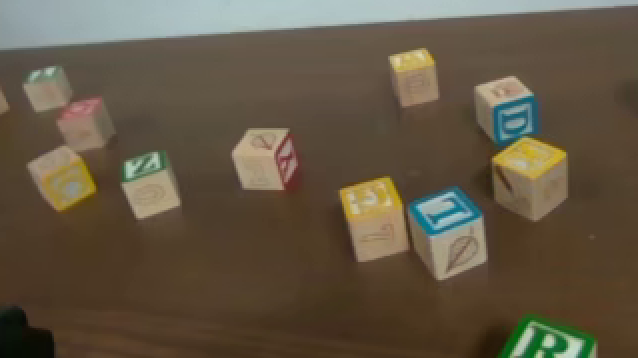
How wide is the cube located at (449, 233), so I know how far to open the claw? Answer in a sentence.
The span of the cube located at (449, 233) from edge to edge is 37 mm.
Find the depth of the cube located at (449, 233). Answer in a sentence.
The cube located at (449, 233) is at a depth of 323 mm.
